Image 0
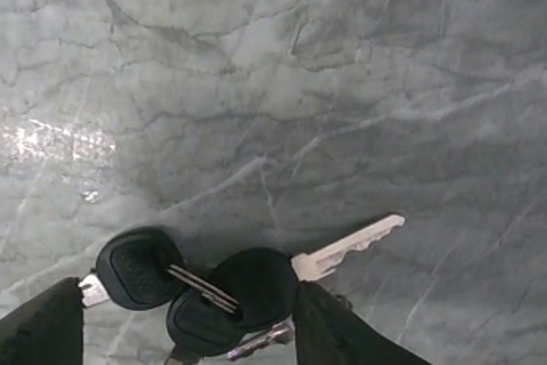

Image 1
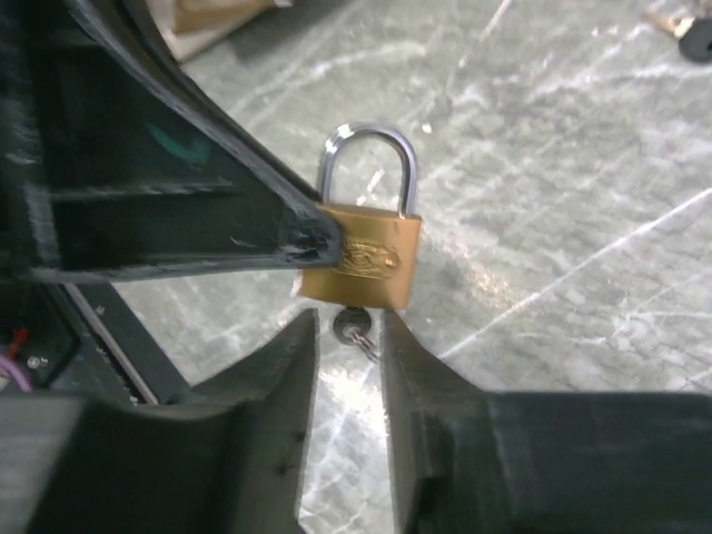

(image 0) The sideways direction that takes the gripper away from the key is right.
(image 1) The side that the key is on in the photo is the right.
